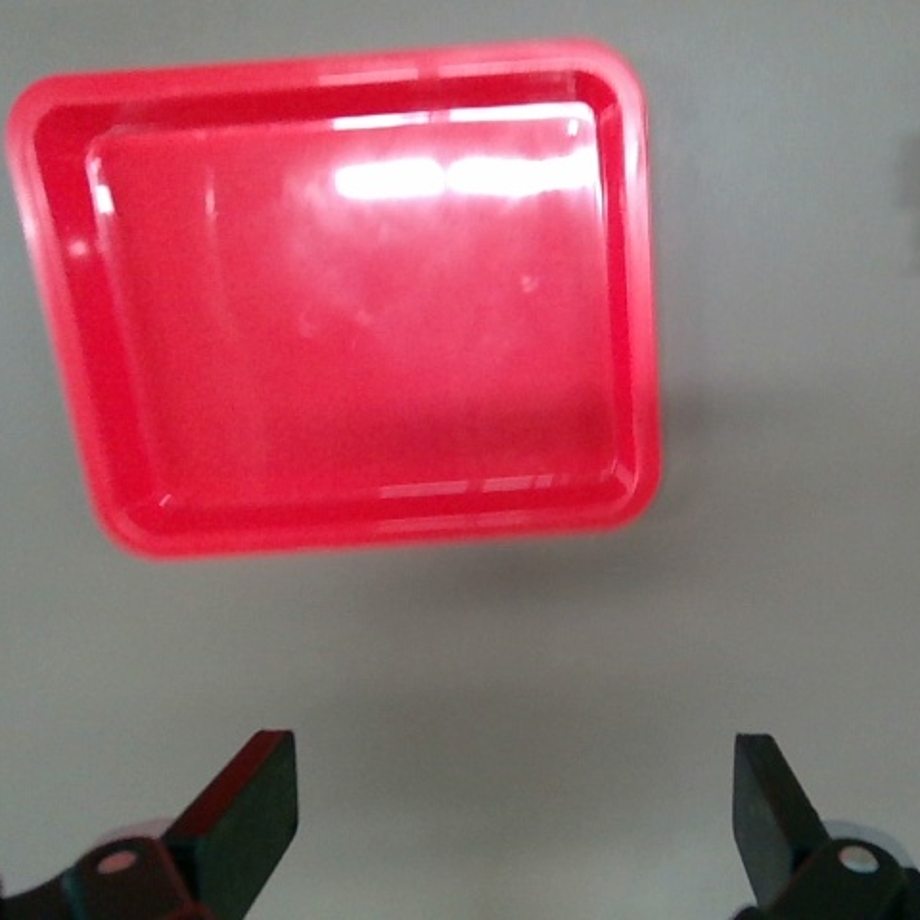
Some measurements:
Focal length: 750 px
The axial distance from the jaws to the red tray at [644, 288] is 258 mm.
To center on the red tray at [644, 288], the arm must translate right.
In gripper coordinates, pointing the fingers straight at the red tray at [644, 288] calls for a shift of 55 mm right and 139 mm up.
